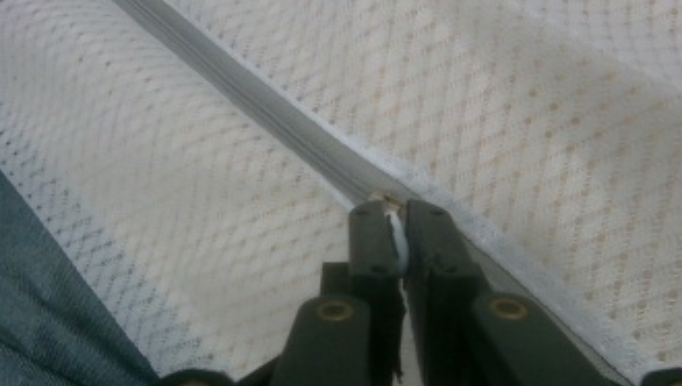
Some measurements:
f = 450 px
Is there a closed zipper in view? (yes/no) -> yes
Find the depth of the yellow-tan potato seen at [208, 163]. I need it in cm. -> The camera can't see the yellow-tan potato from here.
